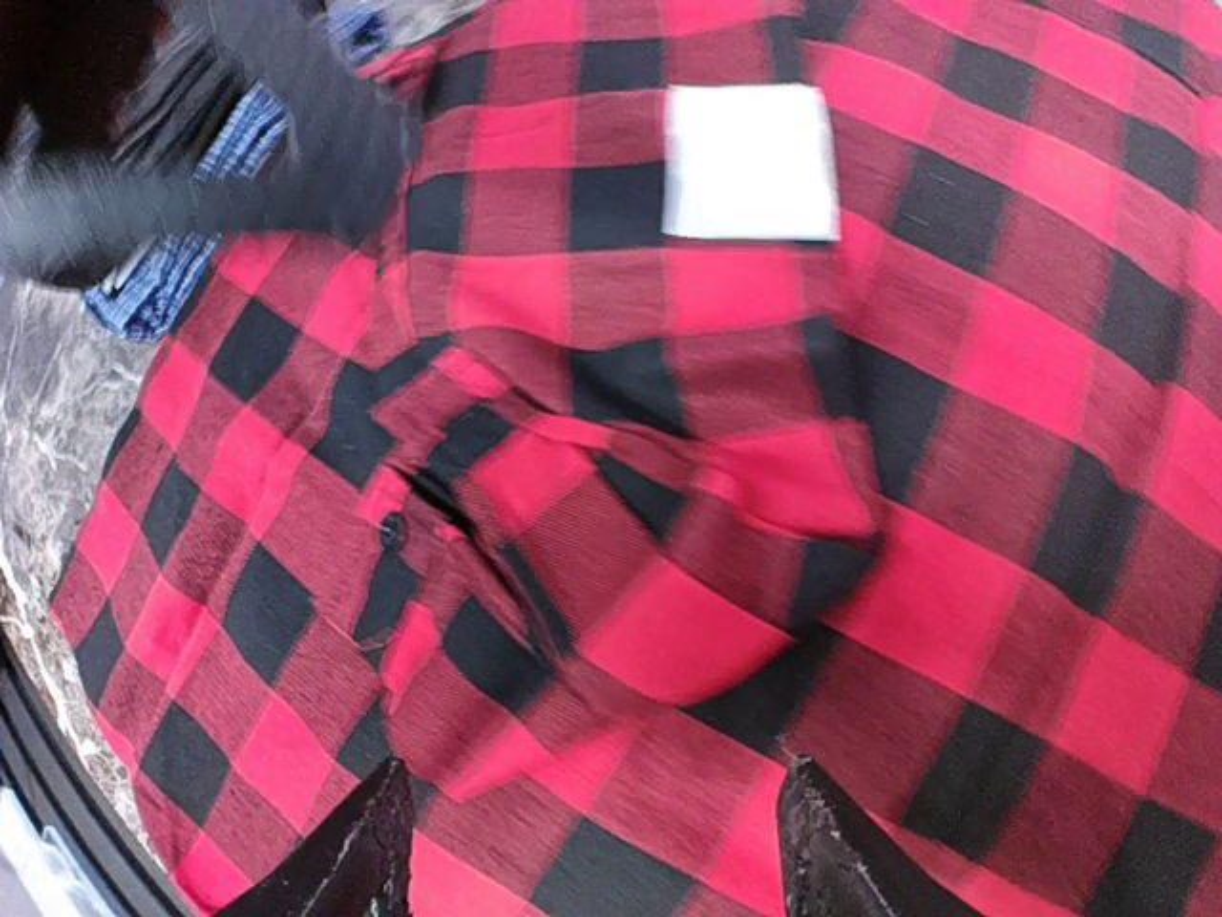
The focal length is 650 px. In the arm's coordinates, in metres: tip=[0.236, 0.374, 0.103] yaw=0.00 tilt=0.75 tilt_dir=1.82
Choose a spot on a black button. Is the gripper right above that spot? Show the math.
Black button: pixel (392, 533)
Spot straight below the gripper: (664, 725)
Gap right in the picture ≈ -0.082 m
Gap up in the picture ≈ 0.056 m
Picture right, in the arm's axes = (cos(yaw), sin(yaw)) = (cos(0.00), sin(0.00)) = (1.000, 0.000)
Picture up, in the arm's axes = (-sin(yaw), cos(yaw)) = (0.000, 1.000)
Move = gap right × picture right + gap up × picture up = -0.082 × (1.000, 0.000) + 0.056 × (0.000, 1.000) = (-0.082, 0.056) m
New position = tip + move = (0.236, 0.374) + (-0.082, 0.056) = (0.154, 0.430) m
Length of the move = √((-0.082)² + 0.056²) = 0.099 m
Lined up (within 0.02 m)? 0.099 ≥ 0.02, so no
